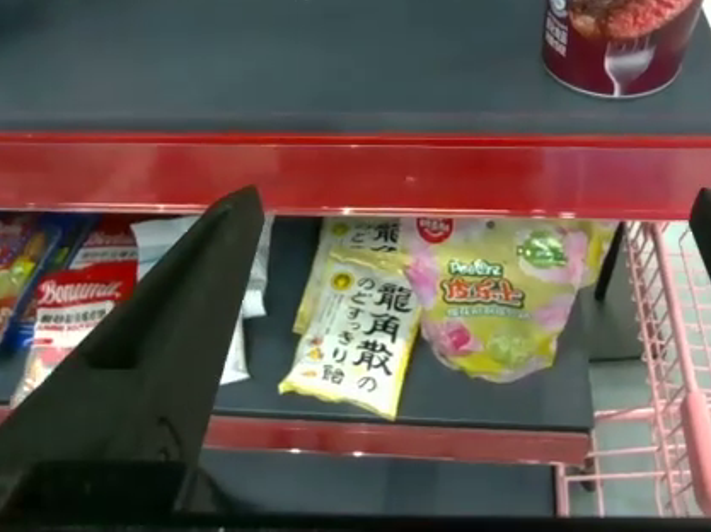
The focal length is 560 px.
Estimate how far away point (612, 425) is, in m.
1.044
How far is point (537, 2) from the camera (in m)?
0.308
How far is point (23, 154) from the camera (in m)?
0.273
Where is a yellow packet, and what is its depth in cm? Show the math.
Location: (352, 360)
Endpoints: (337, 401), (372, 266)
Span in the image = √((372 - 337)² + (401 - 266)²) = 139 px
Physical span ≈ 15.9 cm
Distance from the camera = focal length · physical span / span in the image = 560 · 15.9 / 139 = 64.1 cm
